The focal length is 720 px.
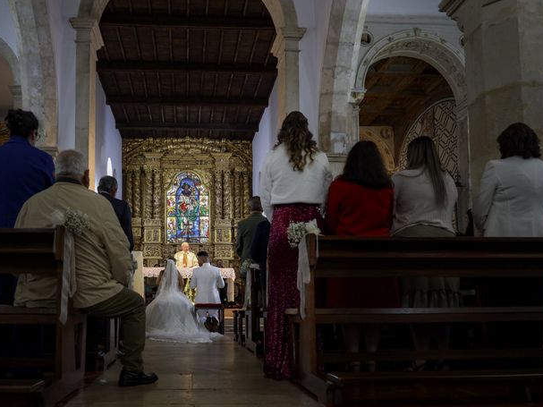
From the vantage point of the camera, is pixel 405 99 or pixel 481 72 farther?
pixel 405 99

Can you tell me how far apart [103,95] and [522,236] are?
1435cm

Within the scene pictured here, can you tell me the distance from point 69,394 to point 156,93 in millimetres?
14920

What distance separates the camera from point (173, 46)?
1487 cm

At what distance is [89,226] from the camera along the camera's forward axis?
4010mm

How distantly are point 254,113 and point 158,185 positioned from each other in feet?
15.1

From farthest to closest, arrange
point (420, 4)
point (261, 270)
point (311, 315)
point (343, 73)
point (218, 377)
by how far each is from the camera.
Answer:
point (420, 4), point (343, 73), point (261, 270), point (218, 377), point (311, 315)

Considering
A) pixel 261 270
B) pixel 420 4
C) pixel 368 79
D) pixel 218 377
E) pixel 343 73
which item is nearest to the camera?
pixel 218 377

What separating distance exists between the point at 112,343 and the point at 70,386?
231 centimetres

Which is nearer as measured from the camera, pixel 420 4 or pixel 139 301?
pixel 139 301

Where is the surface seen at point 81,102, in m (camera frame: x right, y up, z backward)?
(-2.73, 1.46, -10.35)

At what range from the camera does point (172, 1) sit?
494 inches

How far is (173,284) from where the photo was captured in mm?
10083

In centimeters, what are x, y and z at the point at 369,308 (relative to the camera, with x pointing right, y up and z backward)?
(57, -61, -420)

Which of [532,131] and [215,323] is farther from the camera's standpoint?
[215,323]

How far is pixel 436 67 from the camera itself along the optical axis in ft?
45.8

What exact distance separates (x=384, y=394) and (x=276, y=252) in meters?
1.21

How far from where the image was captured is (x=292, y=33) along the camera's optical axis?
36.0 ft

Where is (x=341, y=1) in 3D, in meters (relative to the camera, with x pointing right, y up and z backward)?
(0.98, 2.83, -10.09)

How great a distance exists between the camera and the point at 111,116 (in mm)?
19411

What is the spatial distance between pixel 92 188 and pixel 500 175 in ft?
26.5

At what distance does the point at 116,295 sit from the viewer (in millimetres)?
4126

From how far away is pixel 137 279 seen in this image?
38.9 feet
